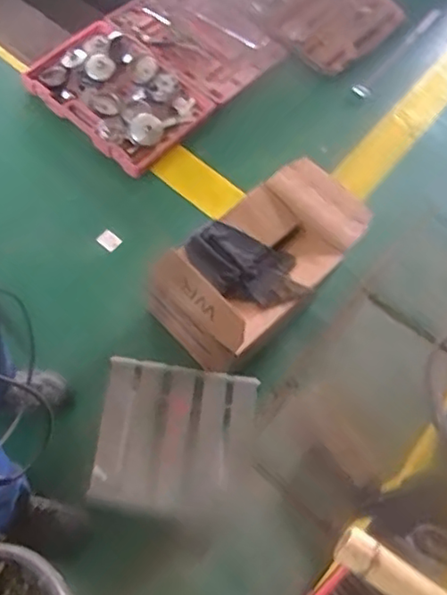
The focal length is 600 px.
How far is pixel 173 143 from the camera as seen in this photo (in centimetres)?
167.3

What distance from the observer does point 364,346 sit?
1569 millimetres

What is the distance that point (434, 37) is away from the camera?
1.942 m

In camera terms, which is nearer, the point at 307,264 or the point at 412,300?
the point at 307,264

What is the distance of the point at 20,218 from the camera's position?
61.74 inches

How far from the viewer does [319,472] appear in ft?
4.576

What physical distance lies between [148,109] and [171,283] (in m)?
0.661

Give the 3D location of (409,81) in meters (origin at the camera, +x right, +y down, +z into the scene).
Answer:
(0.558, -0.659, 1.896)

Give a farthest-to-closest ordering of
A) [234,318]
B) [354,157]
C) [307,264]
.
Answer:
1. [354,157]
2. [307,264]
3. [234,318]

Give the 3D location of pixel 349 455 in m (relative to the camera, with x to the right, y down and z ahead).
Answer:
(0.269, 0.343, 1.388)

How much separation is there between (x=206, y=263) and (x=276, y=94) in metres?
0.774

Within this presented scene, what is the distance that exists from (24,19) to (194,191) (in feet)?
3.652

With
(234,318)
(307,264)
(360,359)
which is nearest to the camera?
(234,318)

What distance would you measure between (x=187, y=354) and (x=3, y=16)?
154.1 cm

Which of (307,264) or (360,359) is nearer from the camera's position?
(307,264)

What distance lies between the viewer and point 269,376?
4.875ft

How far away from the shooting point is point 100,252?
5.152ft

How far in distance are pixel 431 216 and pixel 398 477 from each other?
2.507 feet

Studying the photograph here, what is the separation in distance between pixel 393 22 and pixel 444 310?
0.928m

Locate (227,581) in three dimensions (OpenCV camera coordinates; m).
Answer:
(0.003, 0.612, 1.348)

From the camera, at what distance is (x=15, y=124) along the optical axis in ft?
5.583

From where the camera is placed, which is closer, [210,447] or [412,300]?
[210,447]

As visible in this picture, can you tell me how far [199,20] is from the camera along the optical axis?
1.870 meters
